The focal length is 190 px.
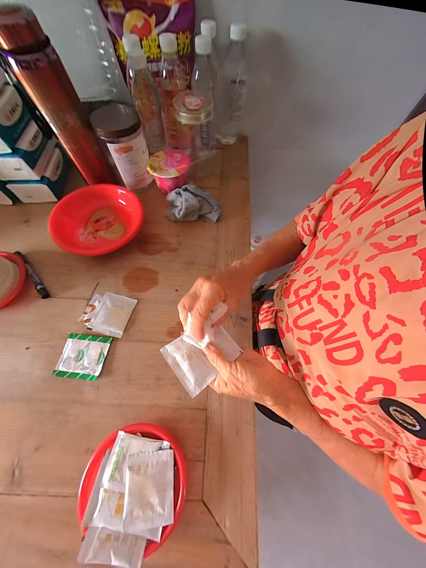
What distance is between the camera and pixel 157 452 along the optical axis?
0.288 meters

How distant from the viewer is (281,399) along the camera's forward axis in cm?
24.3

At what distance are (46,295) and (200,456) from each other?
1.346 ft

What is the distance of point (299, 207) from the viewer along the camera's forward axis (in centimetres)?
97.5

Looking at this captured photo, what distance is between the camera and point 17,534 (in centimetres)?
26.1

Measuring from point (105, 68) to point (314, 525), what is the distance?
6.076 ft

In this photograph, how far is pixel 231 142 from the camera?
0.604 m

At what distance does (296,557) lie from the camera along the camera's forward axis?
815mm

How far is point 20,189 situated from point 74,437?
0.538 m

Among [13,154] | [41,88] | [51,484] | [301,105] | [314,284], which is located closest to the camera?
[314,284]

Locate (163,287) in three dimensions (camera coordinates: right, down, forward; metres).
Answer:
(-0.106, 0.007, 0.415)

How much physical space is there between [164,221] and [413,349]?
479 millimetres

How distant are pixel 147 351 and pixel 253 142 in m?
0.758

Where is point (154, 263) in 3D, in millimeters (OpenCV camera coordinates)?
(-131, -45, 435)

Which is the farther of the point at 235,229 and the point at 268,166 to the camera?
the point at 268,166

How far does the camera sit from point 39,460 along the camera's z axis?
11.72 inches

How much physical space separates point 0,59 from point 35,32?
0.067 m

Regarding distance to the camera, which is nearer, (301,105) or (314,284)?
(314,284)

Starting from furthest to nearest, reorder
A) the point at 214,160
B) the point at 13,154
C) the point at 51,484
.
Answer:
the point at 214,160 → the point at 13,154 → the point at 51,484

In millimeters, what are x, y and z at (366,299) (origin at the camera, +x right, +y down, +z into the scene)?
(149, 15, 189)

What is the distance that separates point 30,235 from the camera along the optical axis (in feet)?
1.494

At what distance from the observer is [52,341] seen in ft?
1.195

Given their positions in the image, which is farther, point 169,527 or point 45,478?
point 45,478
